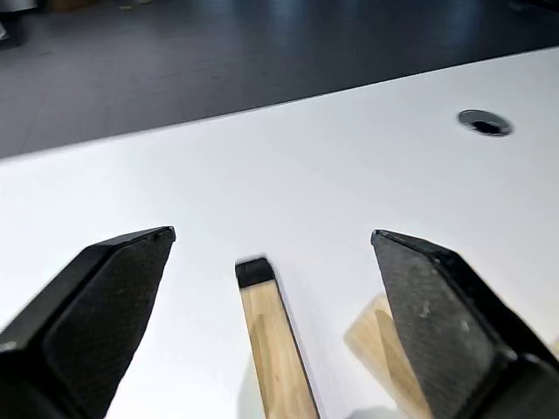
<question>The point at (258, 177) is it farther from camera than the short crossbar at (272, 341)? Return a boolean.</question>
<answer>true</answer>
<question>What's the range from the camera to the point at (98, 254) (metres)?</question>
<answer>Maybe 0.067 metres.</answer>
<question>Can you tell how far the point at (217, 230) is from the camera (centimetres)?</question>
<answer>22.4 centimetres.</answer>
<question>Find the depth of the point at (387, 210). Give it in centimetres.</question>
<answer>The point at (387, 210) sits about 23.4 centimetres away.</answer>
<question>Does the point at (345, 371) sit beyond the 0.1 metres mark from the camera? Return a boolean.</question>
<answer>true</answer>
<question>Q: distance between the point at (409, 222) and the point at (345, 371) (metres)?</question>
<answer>Around 0.134 metres, point to point.</answer>
